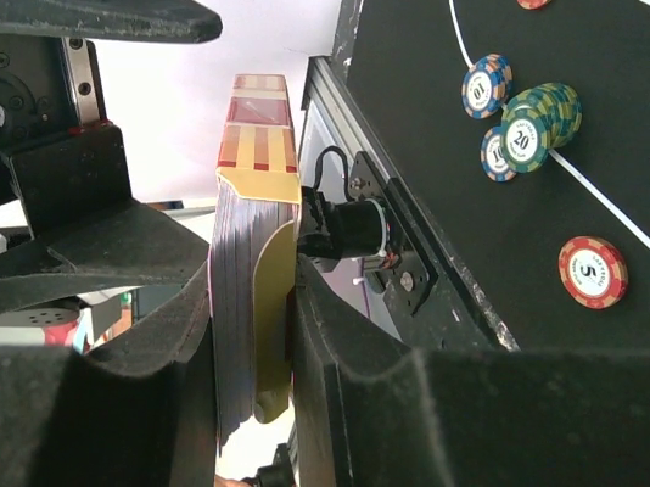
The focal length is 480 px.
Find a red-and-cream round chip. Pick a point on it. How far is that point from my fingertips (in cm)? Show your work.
Where the fingertips would meet: pixel (259, 263), depth ~ 14.9 cm
Red-and-cream round chip: pixel (593, 268), depth ~ 26.7 cm
Ahead = object depth - fingertip depth = 26.7 - 14.9 = 11.8 cm
Right of the fingertips ~ 18.7 cm
Down from the fingertips ~ 1.9 cm
Total distance = sqrt(ahead**2 + right**2 + down**2) = sqrt(11.8**2 + 18.7**2 + 1.9**2) = 22.2 cm
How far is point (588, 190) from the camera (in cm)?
27.7
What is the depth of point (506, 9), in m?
0.328
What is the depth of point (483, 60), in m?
0.343
